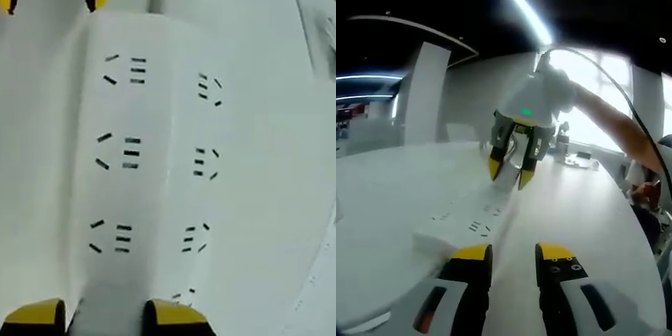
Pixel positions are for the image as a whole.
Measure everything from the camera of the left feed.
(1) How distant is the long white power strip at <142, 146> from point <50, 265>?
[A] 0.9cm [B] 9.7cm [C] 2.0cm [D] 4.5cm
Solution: [B]
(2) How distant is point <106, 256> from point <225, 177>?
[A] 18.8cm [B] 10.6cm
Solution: [B]
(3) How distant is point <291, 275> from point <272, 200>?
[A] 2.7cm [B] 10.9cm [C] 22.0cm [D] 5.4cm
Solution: [B]
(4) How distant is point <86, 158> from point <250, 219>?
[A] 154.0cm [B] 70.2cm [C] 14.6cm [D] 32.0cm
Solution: [C]
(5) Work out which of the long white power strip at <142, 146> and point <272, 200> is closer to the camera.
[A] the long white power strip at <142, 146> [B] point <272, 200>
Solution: [A]
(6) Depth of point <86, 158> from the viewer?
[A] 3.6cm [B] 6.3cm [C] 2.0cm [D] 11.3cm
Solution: [D]
